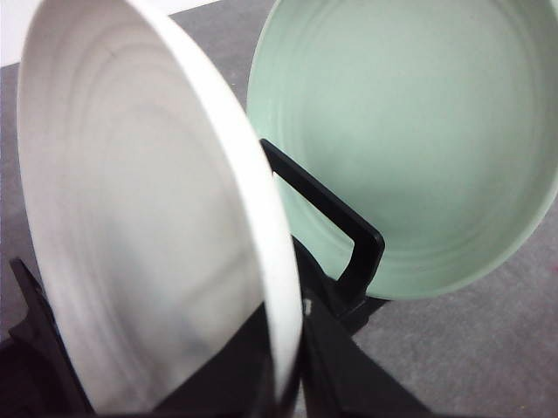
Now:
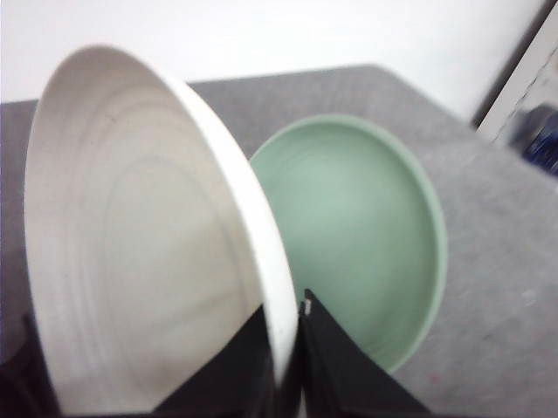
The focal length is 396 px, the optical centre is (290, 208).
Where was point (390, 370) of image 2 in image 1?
[511, 250]
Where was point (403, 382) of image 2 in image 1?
[515, 280]
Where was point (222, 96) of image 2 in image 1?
[227, 14]
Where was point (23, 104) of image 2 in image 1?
[14, 66]
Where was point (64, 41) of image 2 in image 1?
out of view
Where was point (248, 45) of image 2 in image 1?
out of view
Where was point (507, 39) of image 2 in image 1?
out of view
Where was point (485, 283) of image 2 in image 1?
out of view
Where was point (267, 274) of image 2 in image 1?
moved
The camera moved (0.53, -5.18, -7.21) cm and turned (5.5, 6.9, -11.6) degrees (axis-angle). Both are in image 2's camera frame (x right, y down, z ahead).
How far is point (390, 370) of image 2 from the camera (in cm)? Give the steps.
Match in image 1: (511, 250)
Lens distortion: small
With the camera's turn undone = (511, 250) rotated by (-5.5, -6.9, 11.6) degrees = (440, 323)
Parallax in x = 440 - 390 = 50 px
Pixels from centre = 440 - 290 = 150 px
Depth = (focal length * move right - pixels from centre * move ahead) / parallax = (396 * 0.53 - 150 * (-7.21)) / 50 = (209.88 - (-1081.5)) / 50 = 1291.38 / 50 = 25.8 cm
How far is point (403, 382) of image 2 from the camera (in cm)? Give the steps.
Match in image 1: (515, 280)
Lens distortion: small
With the camera's turn undone = (515, 280) rotated by (-5.5, -6.9, 11.6) degrees = (439, 353)
Parallax in x = 439 - 403 = 36 px
Pixels from centre = 439 - 290 = 149 px
Depth = (focal length * move right - pixels from centre * move ahead) / parallax = (396 * 0.53 - 149 * (-7.21)) / 36 = (209.88 - (-1074.29)) / 36 = 1284.17 / 36 = 35.7 cm
